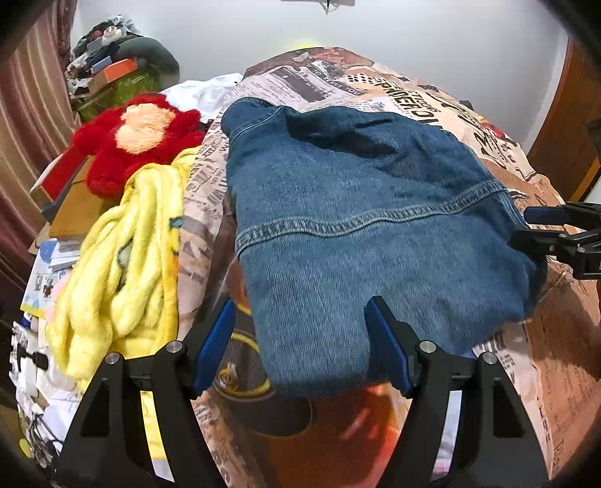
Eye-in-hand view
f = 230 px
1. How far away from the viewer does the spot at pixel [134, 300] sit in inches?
6.5 inches
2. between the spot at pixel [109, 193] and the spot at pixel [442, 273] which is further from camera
the spot at pixel [109, 193]
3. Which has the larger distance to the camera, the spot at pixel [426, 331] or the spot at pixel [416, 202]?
the spot at pixel [416, 202]
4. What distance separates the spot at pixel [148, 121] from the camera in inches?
13.0 inches
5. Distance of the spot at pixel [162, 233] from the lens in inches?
7.7 inches
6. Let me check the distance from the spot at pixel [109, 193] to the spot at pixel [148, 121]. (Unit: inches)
6.3 inches
